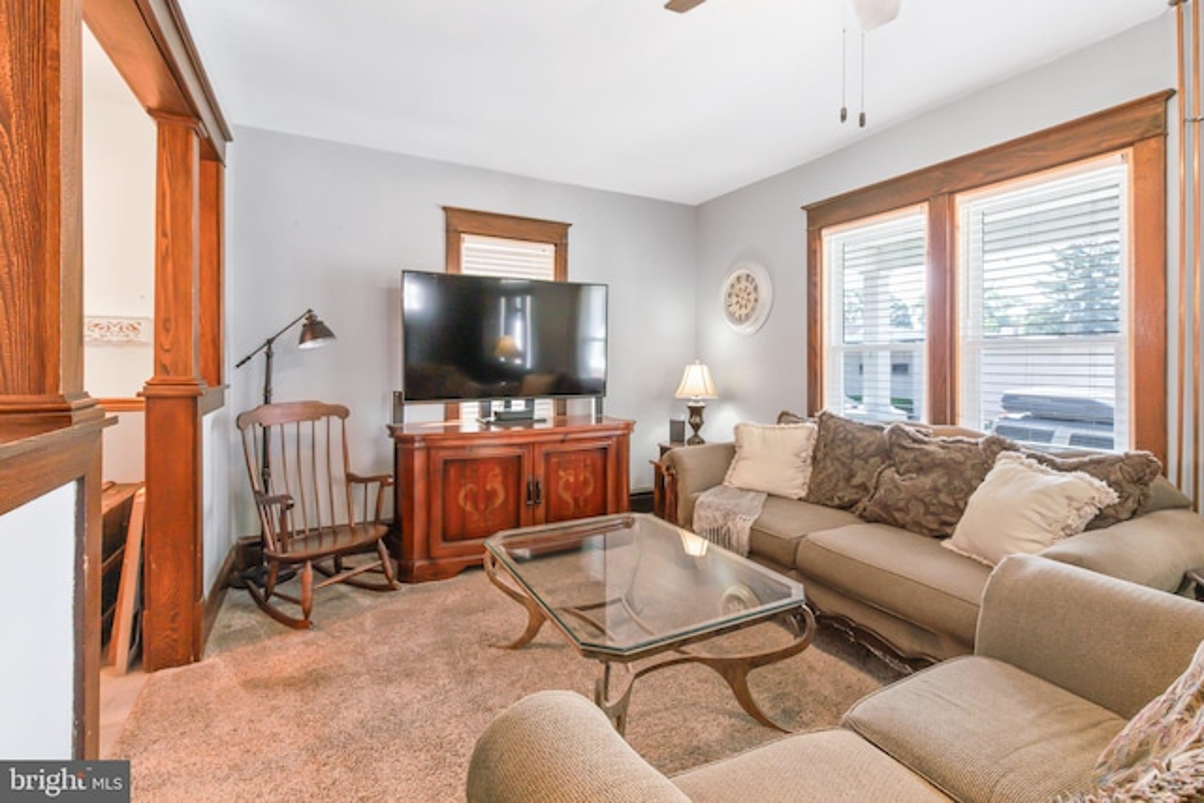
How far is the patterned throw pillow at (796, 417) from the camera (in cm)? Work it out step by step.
Edge pixels: (776, 418), (814, 418)
Actual size ≈ 22.5 cm
Apparent size = 814 - 776 = 38 px
Focal length ≈ 570 px
Depth = focal length × actual size / apparent size = 570 × 22.5 / 38 = 337.5 cm
